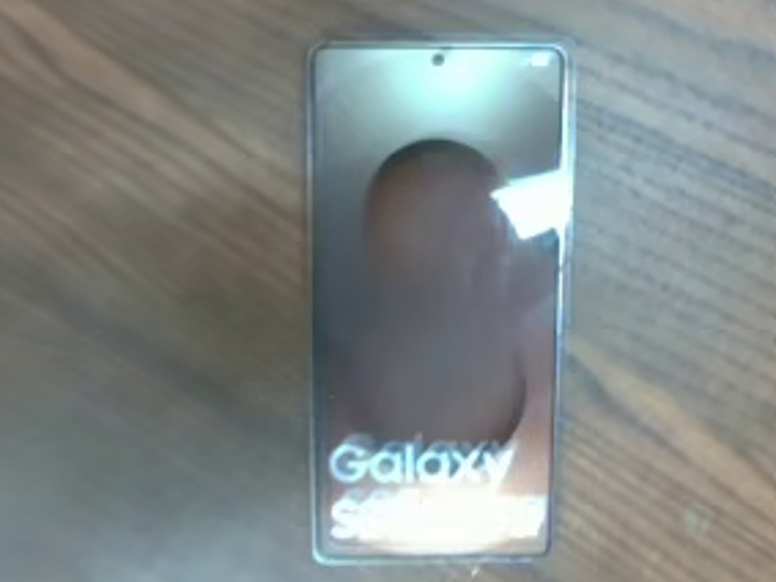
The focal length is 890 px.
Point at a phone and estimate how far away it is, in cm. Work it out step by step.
Pixel: (437, 113)
Opposite edges: (440, 39), (440, 558)
Span in the image = 558 − 39 = 519 px
True span ≈ 16.5 cm
Depth = focal length × true span / span in the image = 890 × 16.5 / 519 = 28.3 cm
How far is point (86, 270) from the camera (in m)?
0.281
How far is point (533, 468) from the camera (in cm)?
28.5
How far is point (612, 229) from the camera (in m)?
0.288
